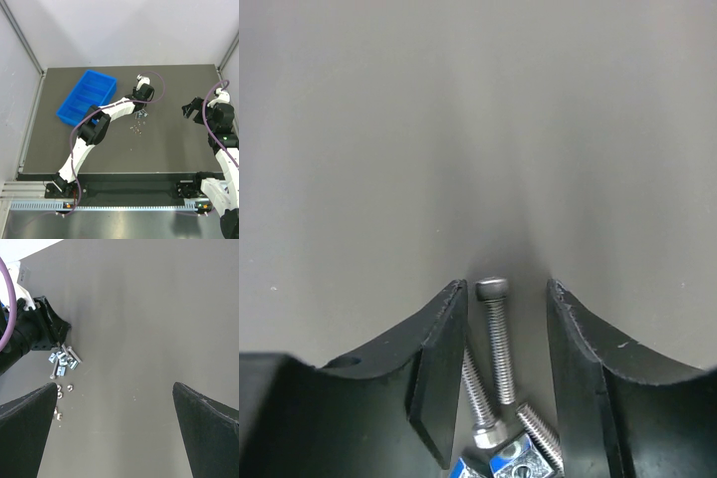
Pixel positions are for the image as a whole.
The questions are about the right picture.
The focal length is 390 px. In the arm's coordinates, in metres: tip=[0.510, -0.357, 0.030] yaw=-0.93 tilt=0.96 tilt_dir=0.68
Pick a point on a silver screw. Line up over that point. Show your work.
Silver screw: pixel (498, 343)
Where the gripper would land: (505, 289)
Gap right in the image ≈ -0.003 m
Gap up in the image ≈ -0.020 m
Image right, in the arm's axes = (cos(yaw), sin(yaw)) = (cos(-0.93), sin(-0.93)) = (0.598, -0.802)
Image up, in the arm's axes = (-sin(yaw), cos(yaw)) = (0.802, 0.598)
Move = gap right × image right + gap up × image up = -0.003 × (0.598, -0.802) + (-0.020) × (0.802, 0.598) = (-0.018, -0.010) m
Goal = tip + move = (0.510, -0.357) + (-0.018, -0.010) = (0.492, -0.367) m
Length of the move = √((-0.018)² + (-0.010)²) = 0.021 m
Already lined up (within 0.02 m)? 0.021 ≥ 0.02, so no
